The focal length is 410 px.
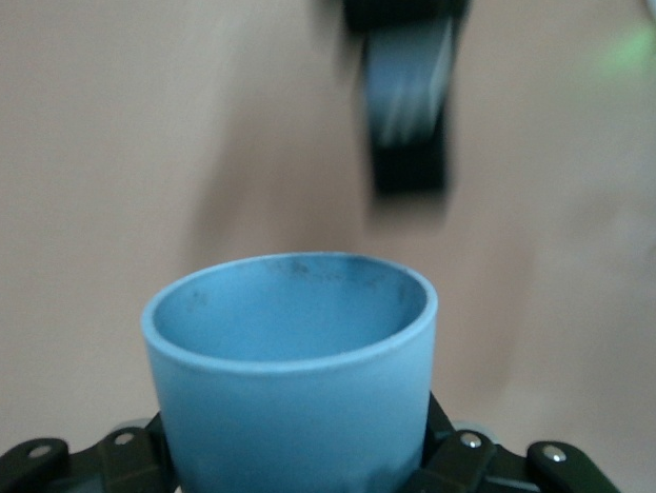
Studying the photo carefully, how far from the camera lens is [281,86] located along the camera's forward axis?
0.446 meters

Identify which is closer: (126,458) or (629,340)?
(126,458)

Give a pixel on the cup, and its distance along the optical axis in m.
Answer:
[293,385], 0.089 m

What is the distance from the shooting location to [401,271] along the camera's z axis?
0.146 meters

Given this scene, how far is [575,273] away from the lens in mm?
522

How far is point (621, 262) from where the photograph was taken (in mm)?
539

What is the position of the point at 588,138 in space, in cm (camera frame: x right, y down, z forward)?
(34.3, -14.2, 53.1)

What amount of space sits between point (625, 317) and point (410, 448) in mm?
572

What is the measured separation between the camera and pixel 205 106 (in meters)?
0.428

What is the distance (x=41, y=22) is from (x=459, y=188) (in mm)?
467

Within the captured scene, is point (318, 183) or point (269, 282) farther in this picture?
point (318, 183)

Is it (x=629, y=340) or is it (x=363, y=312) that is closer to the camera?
(x=363, y=312)

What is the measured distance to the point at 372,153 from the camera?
0.200 metres

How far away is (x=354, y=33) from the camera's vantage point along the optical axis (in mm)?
169

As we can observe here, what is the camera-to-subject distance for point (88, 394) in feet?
1.302

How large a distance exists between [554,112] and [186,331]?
1.813ft

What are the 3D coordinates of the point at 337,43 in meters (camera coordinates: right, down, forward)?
(0.011, -0.228, 0.460)

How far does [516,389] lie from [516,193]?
0.244m
